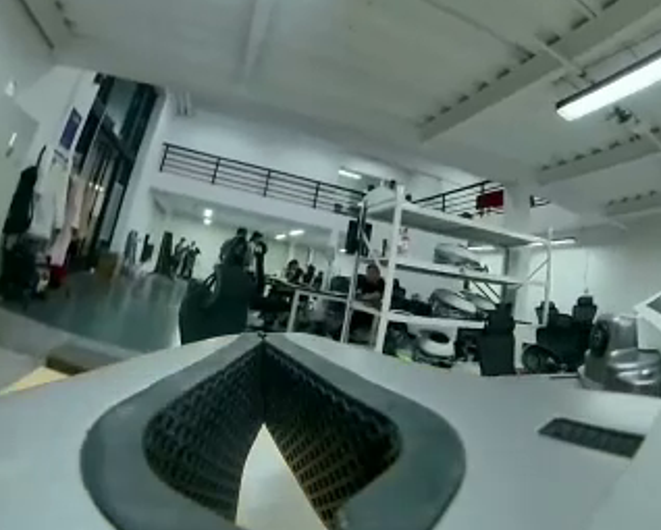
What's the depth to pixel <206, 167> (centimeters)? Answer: ~420.1 cm
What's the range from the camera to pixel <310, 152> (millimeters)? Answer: ~4712 mm
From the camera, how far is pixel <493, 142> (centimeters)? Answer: ~314.1 cm
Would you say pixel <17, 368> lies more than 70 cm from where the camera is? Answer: yes
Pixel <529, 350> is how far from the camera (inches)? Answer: ~112.7 in
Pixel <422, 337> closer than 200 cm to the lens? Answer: no
